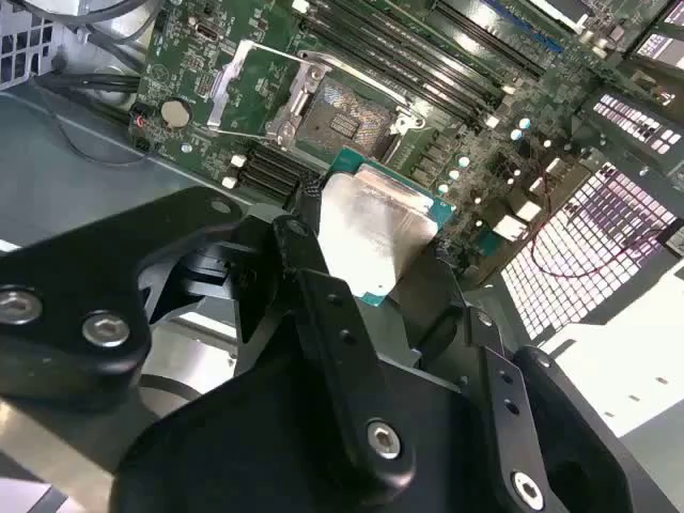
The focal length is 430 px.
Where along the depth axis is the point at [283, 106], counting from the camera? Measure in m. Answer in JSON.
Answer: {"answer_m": 0.304}
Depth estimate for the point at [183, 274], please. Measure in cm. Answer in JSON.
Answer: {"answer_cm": 10.0}
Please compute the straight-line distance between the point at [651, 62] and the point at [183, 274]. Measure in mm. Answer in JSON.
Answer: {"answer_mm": 279}
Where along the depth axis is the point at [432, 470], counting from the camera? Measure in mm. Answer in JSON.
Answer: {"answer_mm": 68}
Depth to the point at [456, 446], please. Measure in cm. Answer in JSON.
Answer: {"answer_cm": 7.5}
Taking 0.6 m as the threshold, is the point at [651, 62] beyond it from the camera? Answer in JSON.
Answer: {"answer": false}
